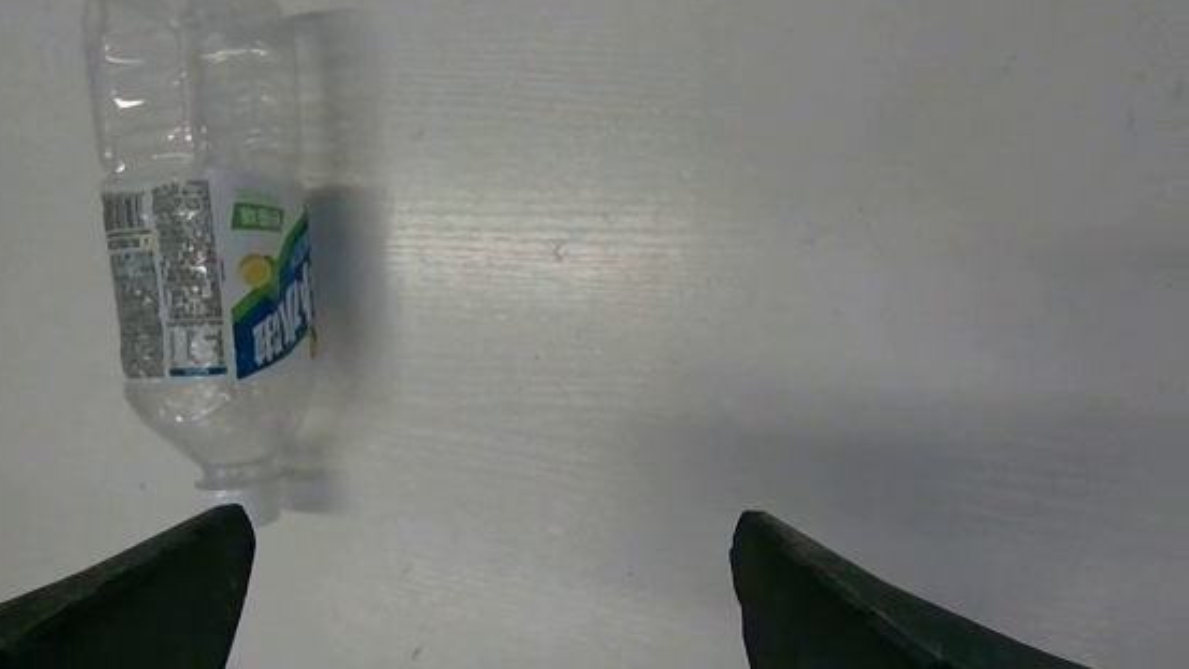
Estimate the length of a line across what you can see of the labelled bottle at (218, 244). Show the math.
Actual size: about 6.8 cm
Edges: (111, 254), (308, 237)
Apparent size = sqrt((308 - 111)^2 + (254 - 237)^2) = 198 px
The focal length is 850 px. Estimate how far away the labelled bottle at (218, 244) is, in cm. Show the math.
Depth = focal length * actual size / apparent size = 850 * 6.8 / 198 = 29.2 cm
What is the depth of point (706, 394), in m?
0.30
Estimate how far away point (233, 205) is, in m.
0.28
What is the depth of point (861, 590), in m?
0.10
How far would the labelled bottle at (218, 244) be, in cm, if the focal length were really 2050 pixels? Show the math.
Depth = focal length * actual size / apparent size = 2050 * 6.8 / 198 = 70.4 cm
